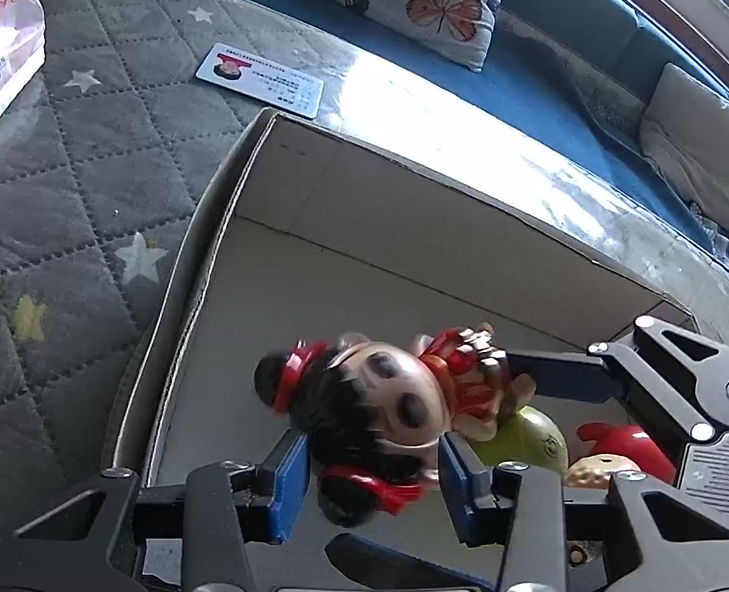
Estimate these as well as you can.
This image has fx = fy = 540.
### Tell me how far into the scene the yellow-green ball at pixel (538, 434) sits, measured from the camera. Use cm. Roughly is fine. Answer in a sentence.
That's 21 cm.

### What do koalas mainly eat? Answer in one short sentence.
Koalas mainly eat eucalyptus leaves.

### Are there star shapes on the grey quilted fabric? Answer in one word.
Yes

### Distance of the red toy at pixel (624, 448) from the lens in cm? Roughly is fine. Tell me briefly.
Depth: 24 cm.

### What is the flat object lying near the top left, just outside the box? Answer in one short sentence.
It is a card with a small picture and printing on it.

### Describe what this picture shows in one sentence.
Black gripper jaws with blue pads are around a doll with black hair buns and a red outfit, over an open cardboard box holding a few other toys.

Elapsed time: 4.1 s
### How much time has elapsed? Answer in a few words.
4.1 seconds

### The red outfit at pixel (478, 389) and the card at pixel (259, 78): which one is nearer to the camera? Tell me briefly.
The red outfit, it seems.

### How far off is the surface at (509, 348) from whoever took this picture in cm? Roughly is fine. Tell me briefly.
Estimated at 30 cm.

